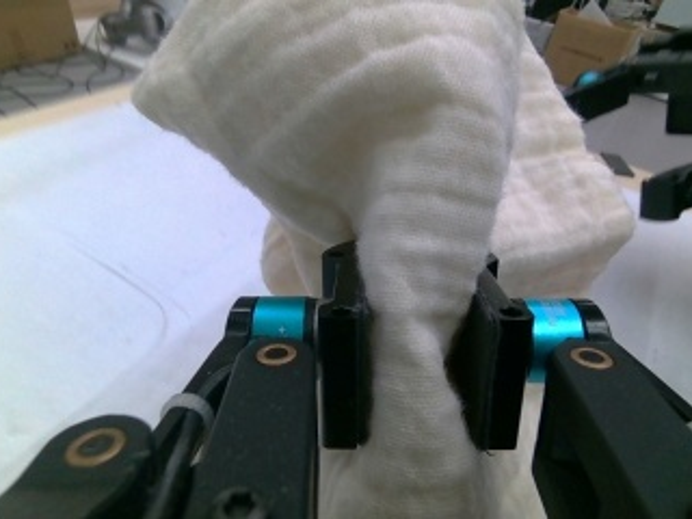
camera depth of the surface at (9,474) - 6.6 in
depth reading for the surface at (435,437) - 3.1 in
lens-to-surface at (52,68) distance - 80.7 in
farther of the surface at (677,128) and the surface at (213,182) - The surface at (213,182)
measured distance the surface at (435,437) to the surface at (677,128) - 10.8 in
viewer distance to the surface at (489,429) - 3.1 in
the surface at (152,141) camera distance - 14.1 in
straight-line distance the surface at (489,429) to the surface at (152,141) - 13.7 in
